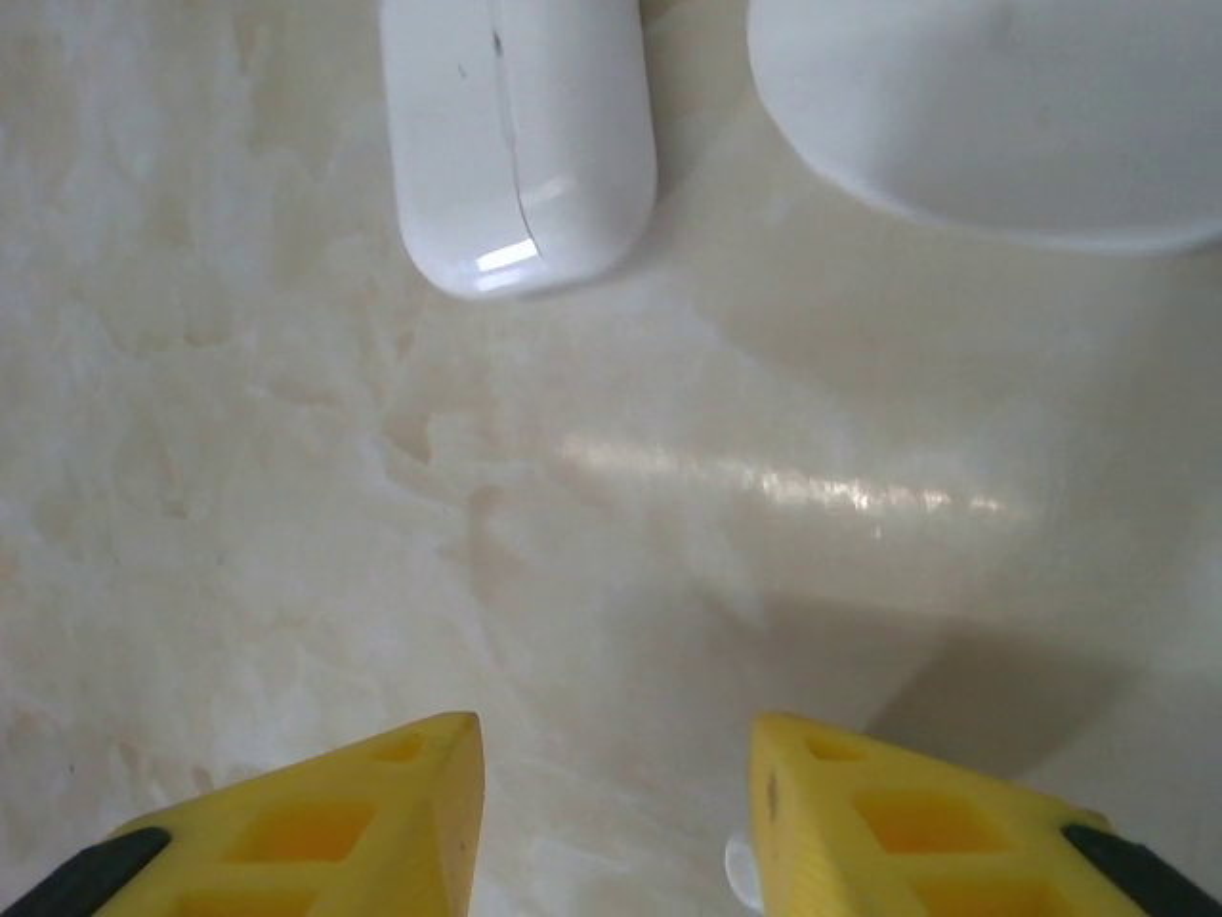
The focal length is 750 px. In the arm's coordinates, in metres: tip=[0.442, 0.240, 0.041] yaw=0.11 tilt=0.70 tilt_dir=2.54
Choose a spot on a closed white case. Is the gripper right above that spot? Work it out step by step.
Closed white case: pixel (514, 142)
Where the gripper would land: (708, 693)
Offset right in the picture ≈ -0.017 m
Offset up in the picture ≈ 0.080 m
Picture right, in the arm's axes = (cos(yaw), sin(yaw)) = (cos(0.11), sin(0.11)) = (0.994, 0.110)
Picture up, in the arm's axes = (-sin(yaw), cos(yaw)) = (-0.110, 0.994)
Move = offset right · picture right + offset up · picture up = -0.017 · (0.994, 0.110) + 0.080 · (-0.110, 0.994) = (-0.026, 0.078) m
New position = tip + move = (0.442, 0.240) + (-0.026, 0.078) = (0.416, 0.318) m
Length of the move = √((-0.026)² + 0.078²) = 0.082 m
Lined up (within 0.02 m)? 0.082 ≥ 0.02, so no
